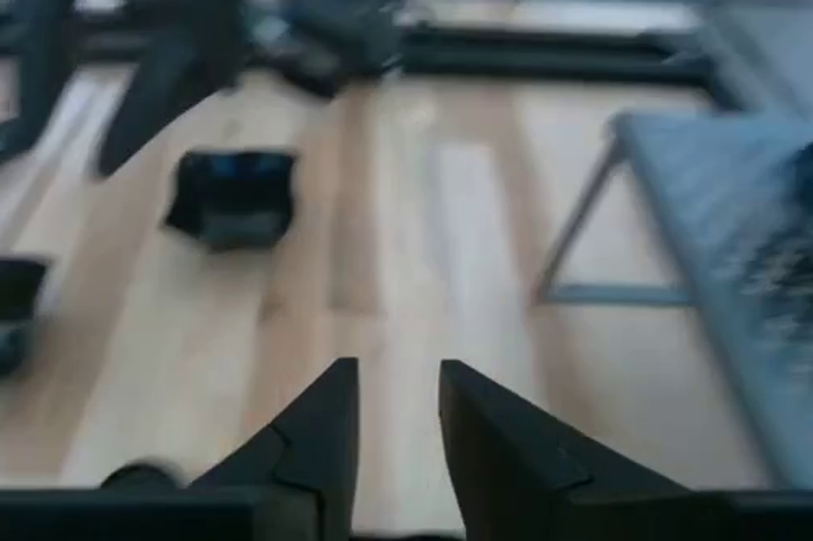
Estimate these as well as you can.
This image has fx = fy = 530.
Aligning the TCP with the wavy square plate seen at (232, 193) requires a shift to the left.
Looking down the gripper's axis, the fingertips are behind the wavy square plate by 28.4 cm.
